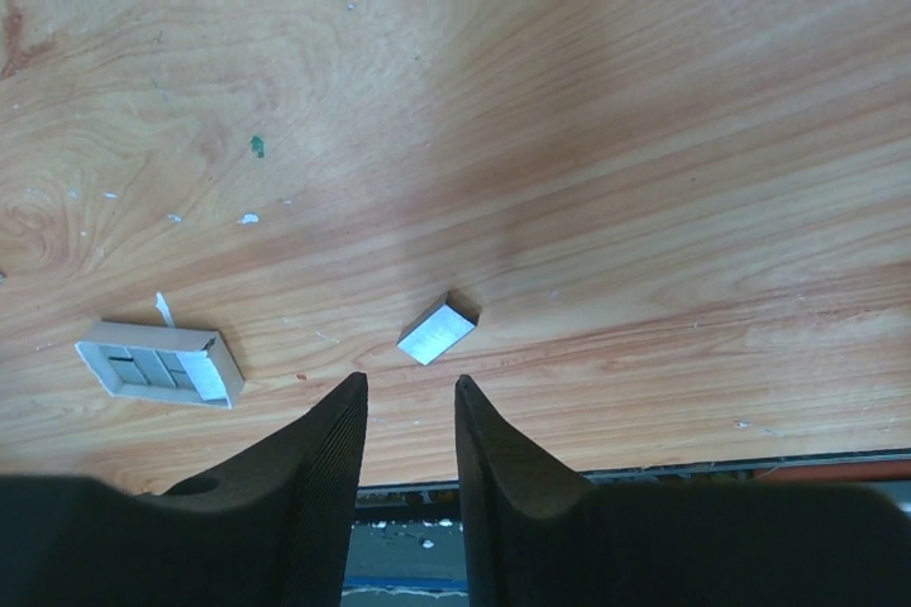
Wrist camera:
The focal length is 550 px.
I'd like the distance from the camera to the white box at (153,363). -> 21.1 cm.
